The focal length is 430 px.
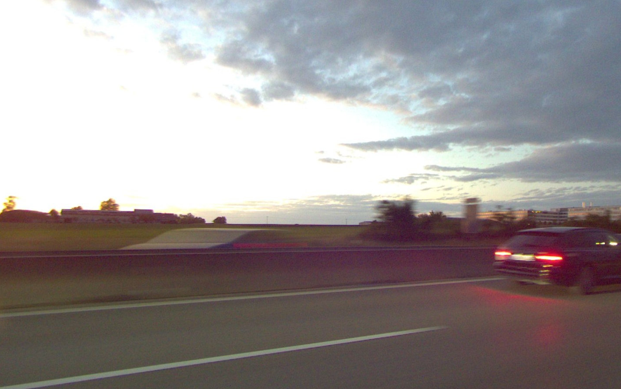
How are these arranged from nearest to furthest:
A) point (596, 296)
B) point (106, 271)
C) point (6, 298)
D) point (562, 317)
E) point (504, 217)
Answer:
point (562, 317) → point (6, 298) → point (106, 271) → point (596, 296) → point (504, 217)

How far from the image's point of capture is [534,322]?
636cm

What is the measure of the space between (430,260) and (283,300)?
206 inches

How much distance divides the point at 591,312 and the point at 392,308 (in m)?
3.49

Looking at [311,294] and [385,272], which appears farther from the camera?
[385,272]

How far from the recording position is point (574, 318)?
6.60m

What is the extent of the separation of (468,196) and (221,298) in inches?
1513

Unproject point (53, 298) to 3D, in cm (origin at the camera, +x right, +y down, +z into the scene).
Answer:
(-435, 170, 756)

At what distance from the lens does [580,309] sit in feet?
23.9

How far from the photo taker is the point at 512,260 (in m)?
7.90

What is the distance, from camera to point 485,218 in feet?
155

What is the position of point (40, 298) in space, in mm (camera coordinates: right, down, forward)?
(-4510, 1692, 7491)

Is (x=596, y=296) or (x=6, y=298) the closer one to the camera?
(x=6, y=298)

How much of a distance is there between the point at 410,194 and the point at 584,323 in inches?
1435

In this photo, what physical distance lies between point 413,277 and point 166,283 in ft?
19.9

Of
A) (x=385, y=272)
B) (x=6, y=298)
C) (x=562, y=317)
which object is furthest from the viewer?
(x=385, y=272)

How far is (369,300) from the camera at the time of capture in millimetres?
8142

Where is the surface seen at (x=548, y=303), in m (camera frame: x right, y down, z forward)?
(4.66, 2.04, 7.98)

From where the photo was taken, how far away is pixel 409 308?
738cm

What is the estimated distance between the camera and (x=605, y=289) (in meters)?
9.40

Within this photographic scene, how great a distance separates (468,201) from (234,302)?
3852 cm

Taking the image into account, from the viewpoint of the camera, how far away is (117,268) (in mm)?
8222

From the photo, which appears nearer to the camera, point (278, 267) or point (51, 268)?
point (51, 268)
